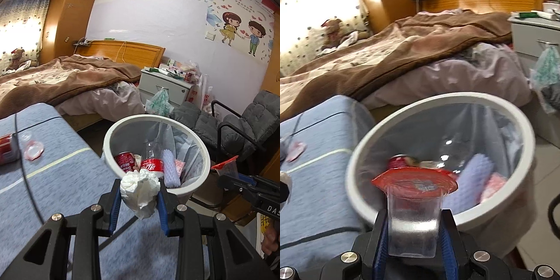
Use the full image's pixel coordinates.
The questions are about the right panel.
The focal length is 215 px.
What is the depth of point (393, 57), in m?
0.768
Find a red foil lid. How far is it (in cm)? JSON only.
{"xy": [403, 181], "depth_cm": 11.5}
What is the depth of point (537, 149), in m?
0.896
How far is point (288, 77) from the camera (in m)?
1.433
